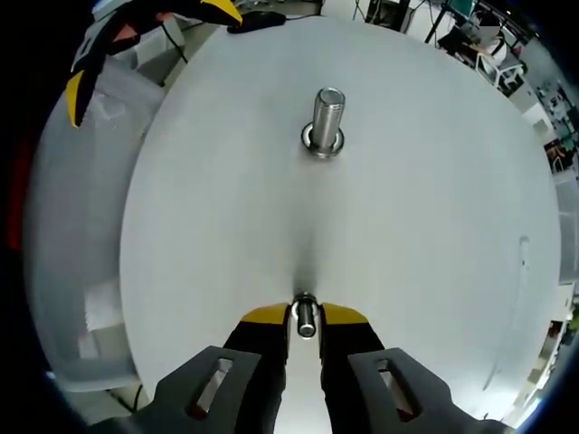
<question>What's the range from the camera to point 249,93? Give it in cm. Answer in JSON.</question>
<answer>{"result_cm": 17.9}</answer>
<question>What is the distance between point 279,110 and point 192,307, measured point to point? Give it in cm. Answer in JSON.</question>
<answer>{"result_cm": 21.0}</answer>
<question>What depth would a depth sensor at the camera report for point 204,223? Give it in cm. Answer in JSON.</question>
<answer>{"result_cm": 15.6}</answer>
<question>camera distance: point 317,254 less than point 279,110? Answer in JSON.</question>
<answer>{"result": true}</answer>
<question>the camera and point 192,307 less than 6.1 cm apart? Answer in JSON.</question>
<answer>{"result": false}</answer>
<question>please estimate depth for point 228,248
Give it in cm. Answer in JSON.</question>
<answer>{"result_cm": 15.2}</answer>
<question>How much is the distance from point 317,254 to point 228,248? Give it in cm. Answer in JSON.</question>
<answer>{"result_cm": 7.3}</answer>
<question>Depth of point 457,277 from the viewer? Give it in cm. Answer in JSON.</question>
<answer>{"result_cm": 14.2}</answer>
